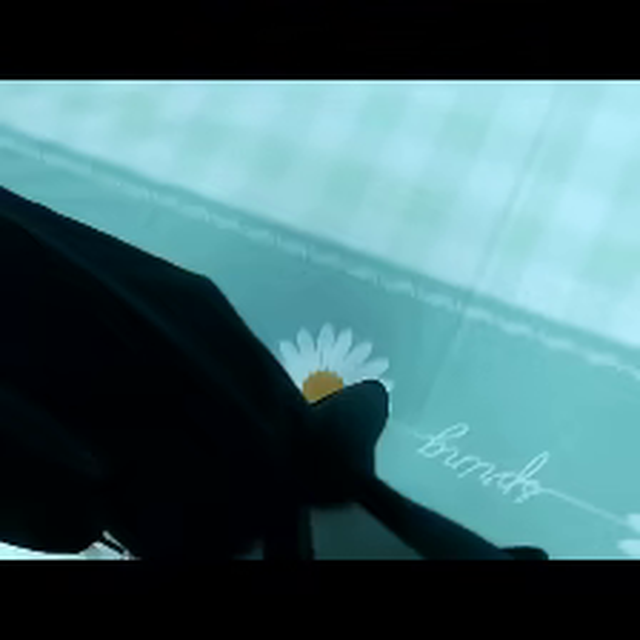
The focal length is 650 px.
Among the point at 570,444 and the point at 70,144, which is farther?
the point at 70,144

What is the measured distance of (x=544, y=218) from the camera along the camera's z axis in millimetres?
572

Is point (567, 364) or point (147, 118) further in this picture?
point (147, 118)

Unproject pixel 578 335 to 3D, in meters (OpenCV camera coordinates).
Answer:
(0.247, -0.018, 0.539)

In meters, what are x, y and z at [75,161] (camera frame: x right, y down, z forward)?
(-0.215, -0.209, 0.701)

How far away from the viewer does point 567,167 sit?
22.78 inches

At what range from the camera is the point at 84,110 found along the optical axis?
28.13 inches

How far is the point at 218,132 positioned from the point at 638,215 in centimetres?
39.6

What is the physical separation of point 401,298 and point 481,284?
6.9 centimetres

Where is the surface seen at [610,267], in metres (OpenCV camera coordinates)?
(0.277, -0.075, 0.548)

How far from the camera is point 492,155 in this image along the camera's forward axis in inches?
23.52

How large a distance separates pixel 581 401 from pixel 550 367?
36 millimetres

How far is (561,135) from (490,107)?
7.0 centimetres

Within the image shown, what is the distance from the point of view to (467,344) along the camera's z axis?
560mm

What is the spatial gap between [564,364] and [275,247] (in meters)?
0.275

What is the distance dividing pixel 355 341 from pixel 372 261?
0.077 metres

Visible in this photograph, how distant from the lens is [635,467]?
50.4 cm

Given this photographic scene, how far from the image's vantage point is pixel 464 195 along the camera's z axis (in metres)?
0.595

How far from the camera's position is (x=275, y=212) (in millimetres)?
633

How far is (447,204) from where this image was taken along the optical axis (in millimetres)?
597
